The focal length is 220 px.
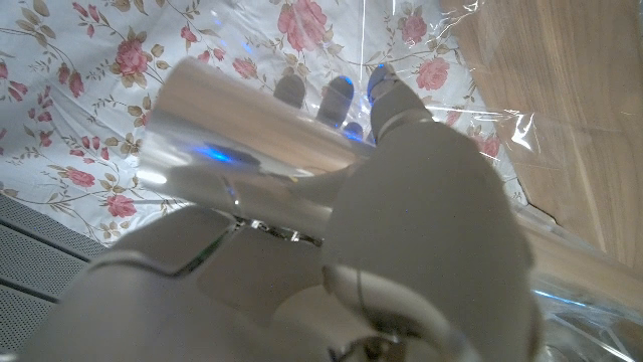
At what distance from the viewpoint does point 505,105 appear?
445 millimetres

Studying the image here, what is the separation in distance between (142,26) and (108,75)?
10.4 cm

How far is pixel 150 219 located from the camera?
1.726ft

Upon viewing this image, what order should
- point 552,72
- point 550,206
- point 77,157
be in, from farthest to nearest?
point 550,206 > point 77,157 > point 552,72

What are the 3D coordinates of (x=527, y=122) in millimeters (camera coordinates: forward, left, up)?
(424, -385, 116)

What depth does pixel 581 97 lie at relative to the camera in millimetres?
308

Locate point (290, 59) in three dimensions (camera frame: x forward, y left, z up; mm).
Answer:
(435, 67, 231)

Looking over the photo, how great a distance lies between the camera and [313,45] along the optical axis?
433 mm

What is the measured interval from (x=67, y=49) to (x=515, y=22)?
0.718m

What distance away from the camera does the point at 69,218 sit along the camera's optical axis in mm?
503

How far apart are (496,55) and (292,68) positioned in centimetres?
35.9

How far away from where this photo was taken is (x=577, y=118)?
334mm

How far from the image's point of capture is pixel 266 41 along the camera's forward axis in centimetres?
41.7

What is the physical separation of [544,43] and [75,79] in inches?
29.42

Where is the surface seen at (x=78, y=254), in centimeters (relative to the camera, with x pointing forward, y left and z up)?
(103.3, 114.0, -28.4)

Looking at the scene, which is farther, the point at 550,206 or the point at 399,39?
the point at 550,206

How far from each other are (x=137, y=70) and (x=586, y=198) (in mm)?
878

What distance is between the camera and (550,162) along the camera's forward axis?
452 mm

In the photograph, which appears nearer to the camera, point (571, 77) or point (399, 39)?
point (571, 77)

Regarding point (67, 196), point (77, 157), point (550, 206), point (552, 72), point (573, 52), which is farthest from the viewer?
point (550, 206)

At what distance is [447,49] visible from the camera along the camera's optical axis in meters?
0.447

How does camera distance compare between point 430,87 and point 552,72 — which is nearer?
point 552,72

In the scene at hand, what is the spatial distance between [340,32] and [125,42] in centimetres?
38.2
